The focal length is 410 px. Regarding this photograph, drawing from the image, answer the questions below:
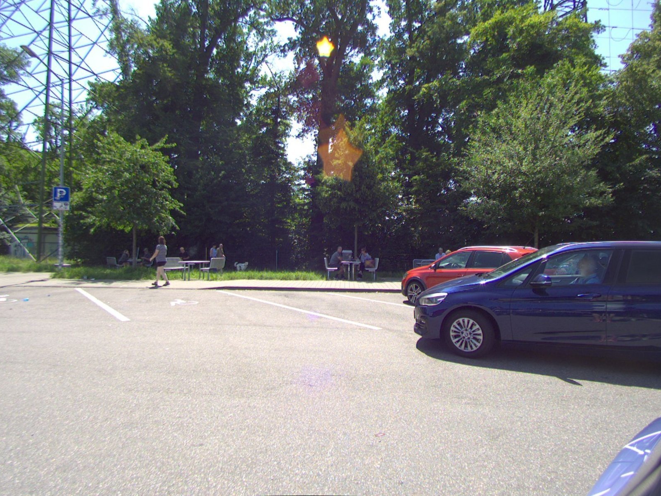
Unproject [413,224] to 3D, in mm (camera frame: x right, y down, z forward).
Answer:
(5001, -1403, 25272)

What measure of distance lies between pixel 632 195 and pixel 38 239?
128 feet

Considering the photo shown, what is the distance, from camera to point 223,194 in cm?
2706

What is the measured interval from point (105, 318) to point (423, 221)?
65.5 feet

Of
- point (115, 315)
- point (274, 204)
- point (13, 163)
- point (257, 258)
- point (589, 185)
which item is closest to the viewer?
point (115, 315)

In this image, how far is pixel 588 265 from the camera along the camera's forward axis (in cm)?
557

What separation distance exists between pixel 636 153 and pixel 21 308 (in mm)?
26456

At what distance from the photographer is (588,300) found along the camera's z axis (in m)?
5.16

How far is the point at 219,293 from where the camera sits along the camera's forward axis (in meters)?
11.9

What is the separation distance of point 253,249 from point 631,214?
2193cm

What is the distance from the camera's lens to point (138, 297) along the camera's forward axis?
10.9 m

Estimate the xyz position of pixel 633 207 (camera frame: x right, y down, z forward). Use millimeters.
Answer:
(14163, -1839, 20019)

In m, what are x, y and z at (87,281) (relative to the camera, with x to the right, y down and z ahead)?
(-9.10, 1.20, 14.88)

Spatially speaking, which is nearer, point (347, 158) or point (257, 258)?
point (347, 158)

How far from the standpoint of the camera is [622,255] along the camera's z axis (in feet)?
17.1

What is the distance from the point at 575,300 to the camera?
5211 mm

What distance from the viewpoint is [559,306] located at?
5.24 metres

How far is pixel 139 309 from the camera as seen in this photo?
899cm

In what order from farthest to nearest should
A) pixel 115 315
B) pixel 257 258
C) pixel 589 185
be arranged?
pixel 257 258
pixel 589 185
pixel 115 315

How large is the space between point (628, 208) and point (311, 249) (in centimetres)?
1700

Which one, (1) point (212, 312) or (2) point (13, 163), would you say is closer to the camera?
(1) point (212, 312)

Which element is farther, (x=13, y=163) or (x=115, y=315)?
(x=13, y=163)

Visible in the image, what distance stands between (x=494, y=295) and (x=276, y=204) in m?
22.9
